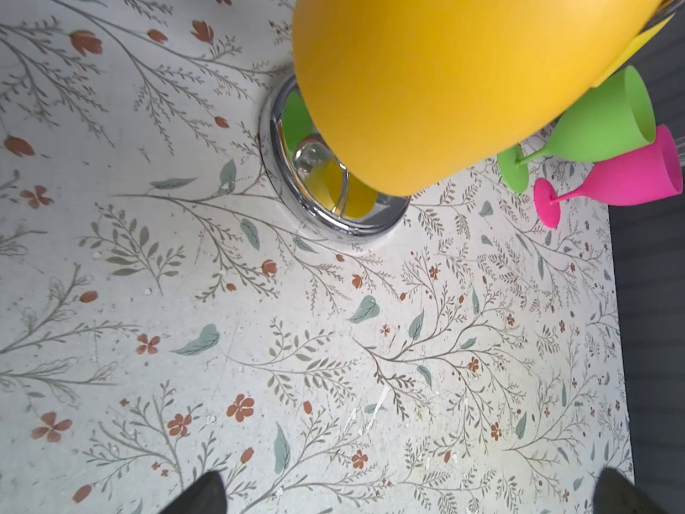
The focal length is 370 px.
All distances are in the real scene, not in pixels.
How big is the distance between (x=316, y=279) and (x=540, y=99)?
0.233 metres

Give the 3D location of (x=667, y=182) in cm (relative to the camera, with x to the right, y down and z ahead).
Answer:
(38.0, -8.3, 38.0)

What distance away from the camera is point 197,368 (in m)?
0.256

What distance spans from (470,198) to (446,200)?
0.148 ft

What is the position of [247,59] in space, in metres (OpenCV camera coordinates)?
(-0.071, -0.145, 0.321)

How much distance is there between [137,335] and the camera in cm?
24.5

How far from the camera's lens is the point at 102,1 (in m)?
0.277

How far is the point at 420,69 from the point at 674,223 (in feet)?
2.668

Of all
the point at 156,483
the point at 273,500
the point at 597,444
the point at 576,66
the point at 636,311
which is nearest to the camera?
the point at 576,66

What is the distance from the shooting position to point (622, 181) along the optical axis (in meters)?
0.418

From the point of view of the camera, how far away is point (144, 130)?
272 mm

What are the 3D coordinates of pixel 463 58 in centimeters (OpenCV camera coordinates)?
(3.1, -4.7, 9.4)

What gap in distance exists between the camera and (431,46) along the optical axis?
96mm

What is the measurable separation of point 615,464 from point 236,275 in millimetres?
616

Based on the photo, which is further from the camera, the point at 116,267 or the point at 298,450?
the point at 298,450

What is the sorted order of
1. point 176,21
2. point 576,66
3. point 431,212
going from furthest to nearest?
point 431,212
point 176,21
point 576,66

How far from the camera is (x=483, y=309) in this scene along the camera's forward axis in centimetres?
41.2

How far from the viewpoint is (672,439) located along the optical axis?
1.788 feet

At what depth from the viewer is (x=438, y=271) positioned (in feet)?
1.262

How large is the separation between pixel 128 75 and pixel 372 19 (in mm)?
228

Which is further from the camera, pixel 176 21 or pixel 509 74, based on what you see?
pixel 176 21

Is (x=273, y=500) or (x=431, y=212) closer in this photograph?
(x=273, y=500)

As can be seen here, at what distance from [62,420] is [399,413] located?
22.8 cm
